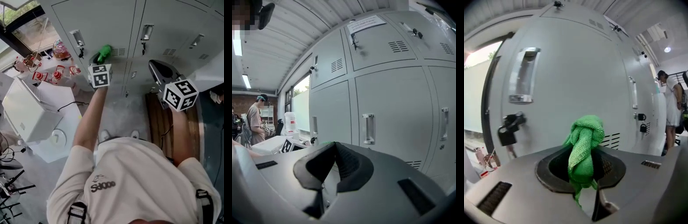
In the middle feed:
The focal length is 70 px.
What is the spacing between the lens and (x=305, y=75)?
1.72 m

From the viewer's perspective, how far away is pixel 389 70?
7.49 inches

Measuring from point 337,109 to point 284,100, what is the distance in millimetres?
3643

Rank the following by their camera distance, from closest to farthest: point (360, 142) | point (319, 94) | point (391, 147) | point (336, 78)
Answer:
point (391, 147)
point (360, 142)
point (336, 78)
point (319, 94)

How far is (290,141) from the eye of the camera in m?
0.16

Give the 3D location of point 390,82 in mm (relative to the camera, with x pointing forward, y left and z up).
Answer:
(192, -160, 100)

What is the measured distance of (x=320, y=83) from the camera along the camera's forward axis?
1.150 feet

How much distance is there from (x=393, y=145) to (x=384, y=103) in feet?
0.47

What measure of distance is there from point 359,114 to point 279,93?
4231mm

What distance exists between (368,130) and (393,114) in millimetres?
101

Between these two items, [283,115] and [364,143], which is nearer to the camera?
[364,143]

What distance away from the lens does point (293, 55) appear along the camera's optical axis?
44.88 inches

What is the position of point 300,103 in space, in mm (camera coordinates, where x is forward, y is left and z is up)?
(1861, 1385, 275)

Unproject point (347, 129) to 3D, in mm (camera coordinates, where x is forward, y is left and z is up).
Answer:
(272, -14, -74)

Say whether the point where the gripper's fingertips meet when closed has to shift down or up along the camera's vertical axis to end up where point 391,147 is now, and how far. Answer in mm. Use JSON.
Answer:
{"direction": "down", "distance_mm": 69}

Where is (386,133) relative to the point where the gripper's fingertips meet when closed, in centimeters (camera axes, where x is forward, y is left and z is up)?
(9.5, -16.1, -2.2)

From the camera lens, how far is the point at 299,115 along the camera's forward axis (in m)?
1.94

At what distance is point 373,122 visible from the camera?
22.3cm

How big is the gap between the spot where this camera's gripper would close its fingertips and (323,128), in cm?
25.6

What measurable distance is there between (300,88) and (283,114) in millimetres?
1721

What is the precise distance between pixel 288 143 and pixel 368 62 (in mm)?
412

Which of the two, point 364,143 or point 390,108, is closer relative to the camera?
point 390,108

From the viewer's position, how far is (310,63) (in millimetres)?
1326

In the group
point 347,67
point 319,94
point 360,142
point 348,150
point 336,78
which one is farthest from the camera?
point 319,94

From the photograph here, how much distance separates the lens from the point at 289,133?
3.945ft

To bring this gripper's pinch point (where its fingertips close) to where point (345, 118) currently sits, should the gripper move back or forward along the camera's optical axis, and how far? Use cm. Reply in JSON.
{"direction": "forward", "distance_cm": 17.0}

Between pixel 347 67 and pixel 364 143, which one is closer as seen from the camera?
pixel 364 143
